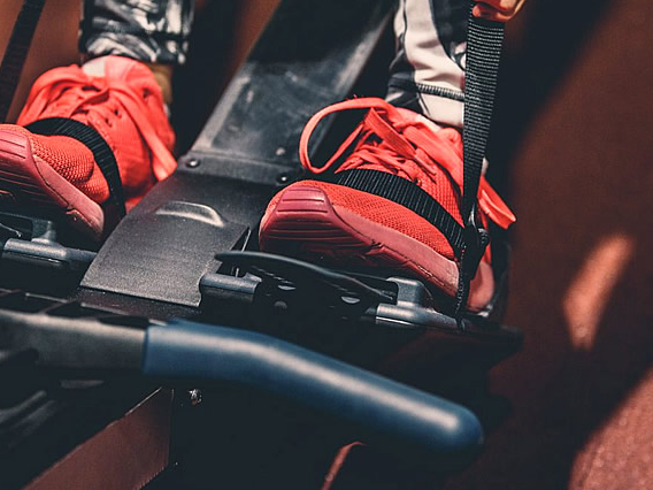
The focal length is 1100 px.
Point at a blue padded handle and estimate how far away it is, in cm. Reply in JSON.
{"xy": [310, 383], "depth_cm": 43.7}
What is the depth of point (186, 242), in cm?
58.3
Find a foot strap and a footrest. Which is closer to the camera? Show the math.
Foot strap: at (31, 7), depth ≈ 62.3 cm
Footrest: at (321, 290), depth ≈ 52.5 cm
Depths: 52.5 < 62.3
Closer to the camera: footrest
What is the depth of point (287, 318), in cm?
53.6
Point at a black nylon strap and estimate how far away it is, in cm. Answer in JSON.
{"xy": [476, 142], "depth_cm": 58.0}
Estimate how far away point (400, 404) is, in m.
0.431
